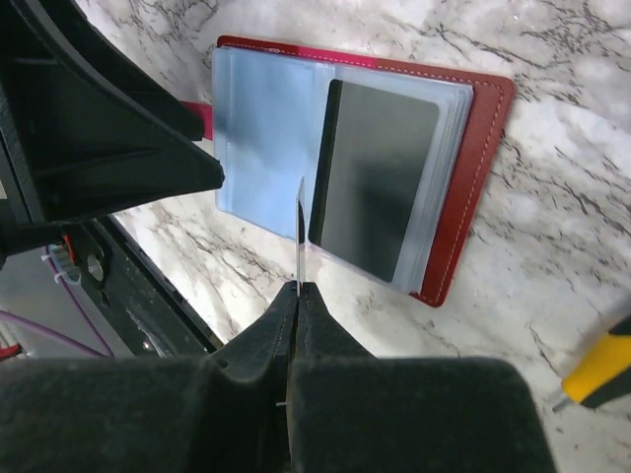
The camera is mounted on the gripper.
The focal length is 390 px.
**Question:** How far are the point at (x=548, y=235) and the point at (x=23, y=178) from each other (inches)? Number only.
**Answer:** 8.0

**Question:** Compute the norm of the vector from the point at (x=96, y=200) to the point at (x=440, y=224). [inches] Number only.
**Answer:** 6.0

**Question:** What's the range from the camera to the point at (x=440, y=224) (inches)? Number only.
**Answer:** 6.7

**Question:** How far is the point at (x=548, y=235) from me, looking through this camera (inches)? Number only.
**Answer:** 6.0

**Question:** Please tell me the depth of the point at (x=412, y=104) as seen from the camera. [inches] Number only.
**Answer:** 6.1

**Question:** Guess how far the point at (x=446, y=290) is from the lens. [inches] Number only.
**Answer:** 7.1

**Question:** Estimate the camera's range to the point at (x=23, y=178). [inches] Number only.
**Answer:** 5.6

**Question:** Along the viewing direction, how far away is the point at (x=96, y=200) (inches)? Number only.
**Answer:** 6.6

